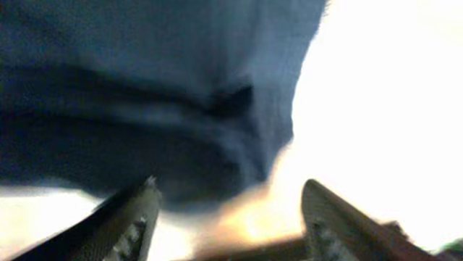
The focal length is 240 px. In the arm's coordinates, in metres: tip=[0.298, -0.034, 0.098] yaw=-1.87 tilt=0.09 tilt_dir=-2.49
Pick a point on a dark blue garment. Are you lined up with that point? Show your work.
Dark blue garment: pixel (201, 127)
Where the gripper would land: (220, 108)
Gap right in the picture: about -0.016 m
Gap up in the picture: about -0.017 m
Picture right, in the arm's axes = (cos(yaw), sin(yaw)) = (cos(-1.87), sin(-1.87)) = (-0.295, -0.956)
Picture up, in the arm's axes = (-sin(yaw), cos(yaw)) = (0.956, -0.295)
Move = gap right * picture right + gap up * picture up = -0.016 * (-0.295, -0.956) + (-0.017) * (0.956, -0.295) = (-0.012, 0.020) m
New position = tip + move = (0.298, -0.034) + (-0.012, 0.020) = (0.286, -0.014) m
Distance to move = sqrt((-0.012)^2 + 0.020^2) = 0.023 m
Lined up (within 0.02 m)? 0.023 >= 0.02, so no
